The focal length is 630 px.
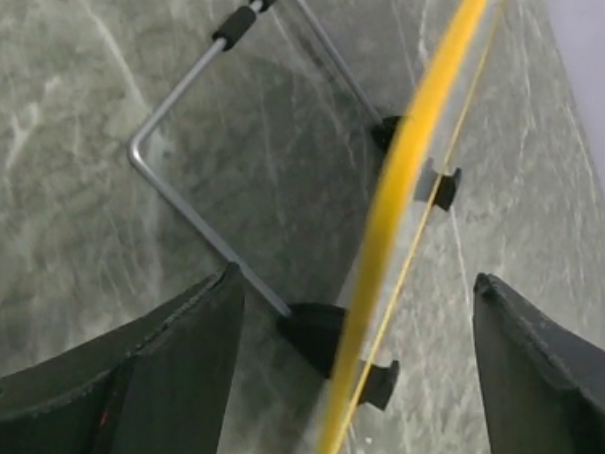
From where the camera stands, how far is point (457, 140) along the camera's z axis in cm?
48.3

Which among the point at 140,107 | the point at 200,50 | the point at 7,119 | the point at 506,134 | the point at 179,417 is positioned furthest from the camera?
the point at 506,134

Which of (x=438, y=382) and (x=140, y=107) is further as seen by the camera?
(x=438, y=382)

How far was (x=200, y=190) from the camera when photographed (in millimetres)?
283

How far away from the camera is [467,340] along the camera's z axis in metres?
0.44

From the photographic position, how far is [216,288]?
13.3 cm

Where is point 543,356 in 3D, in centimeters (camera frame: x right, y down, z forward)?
(3.6, 1.9, 9.1)

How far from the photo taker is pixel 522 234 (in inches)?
21.51

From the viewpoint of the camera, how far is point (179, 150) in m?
0.28

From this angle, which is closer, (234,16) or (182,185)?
(182,185)

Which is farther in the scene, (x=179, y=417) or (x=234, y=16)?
(x=234, y=16)

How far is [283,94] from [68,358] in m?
0.26

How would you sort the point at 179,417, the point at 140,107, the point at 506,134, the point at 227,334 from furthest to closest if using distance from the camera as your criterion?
the point at 506,134 > the point at 140,107 > the point at 227,334 > the point at 179,417

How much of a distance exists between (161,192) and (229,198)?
1.43 inches

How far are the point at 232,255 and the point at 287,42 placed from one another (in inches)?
5.05

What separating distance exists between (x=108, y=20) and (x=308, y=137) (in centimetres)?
12.1

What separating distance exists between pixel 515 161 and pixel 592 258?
0.686ft

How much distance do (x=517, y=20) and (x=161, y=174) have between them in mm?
514

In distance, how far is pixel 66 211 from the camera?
0.24m

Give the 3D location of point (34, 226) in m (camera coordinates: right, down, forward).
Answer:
(-0.090, -0.001, 0.227)

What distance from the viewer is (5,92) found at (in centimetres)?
22.7

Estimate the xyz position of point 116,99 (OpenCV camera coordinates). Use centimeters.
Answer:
(-7.3, -5.1, 25.9)

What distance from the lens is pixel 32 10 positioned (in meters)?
0.24
